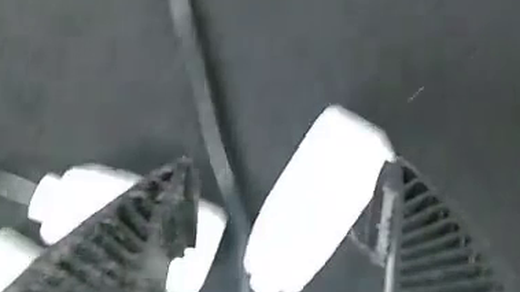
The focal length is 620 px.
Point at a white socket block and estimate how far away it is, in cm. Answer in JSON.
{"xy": [310, 199], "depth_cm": 17.2}
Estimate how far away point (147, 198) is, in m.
0.12
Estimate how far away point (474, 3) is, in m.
0.20
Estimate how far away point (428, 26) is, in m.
0.20
